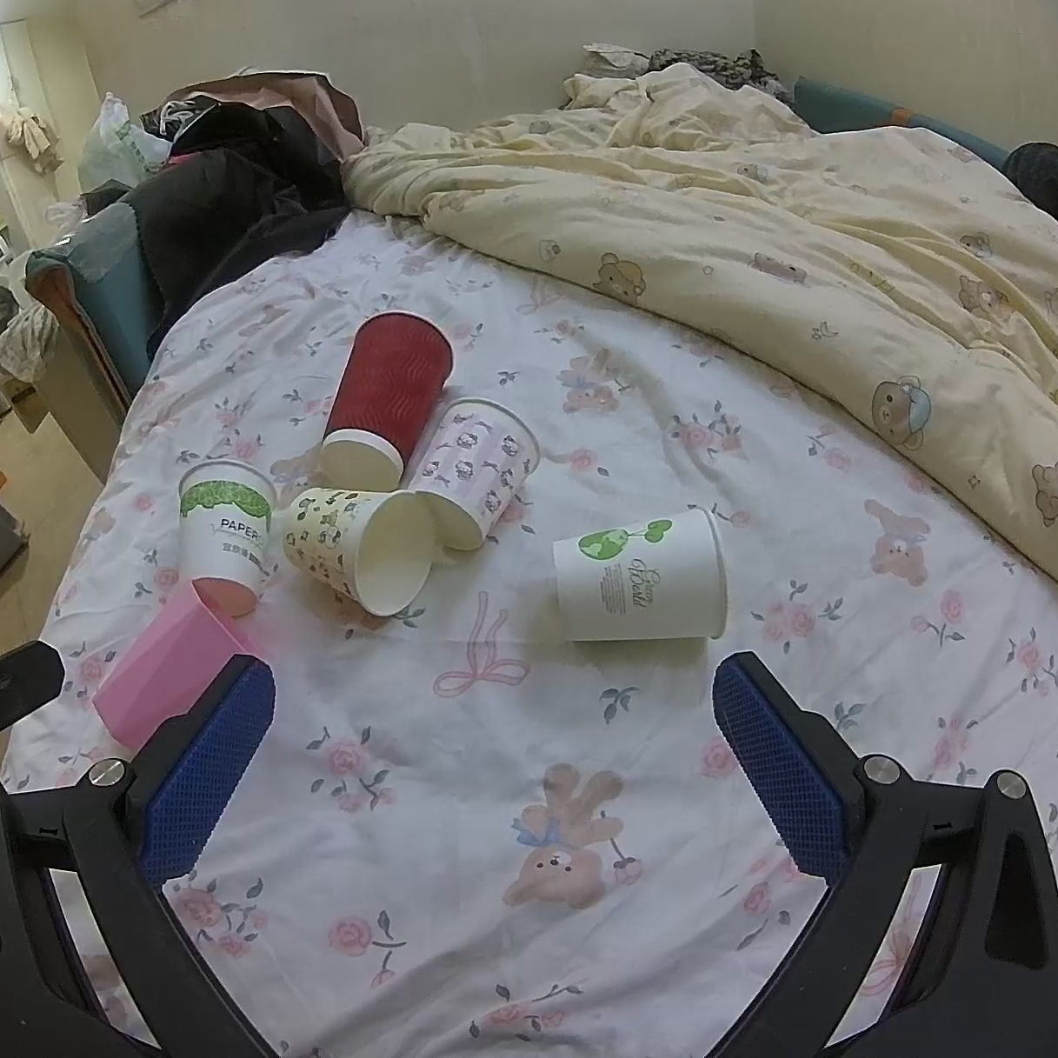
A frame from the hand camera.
Prompt: If x-coordinates increased from the right edge toward the left edge, would the green-globe cup near 636,575 have a higher x-coordinate than the green-banded cup near 225,531?
Response: no

Prompt: If the robot pushed the green-banded cup near 225,531 sideways toward the green-globe cup near 636,575, would it push to the right or left, as seen by the camera?
Response: right

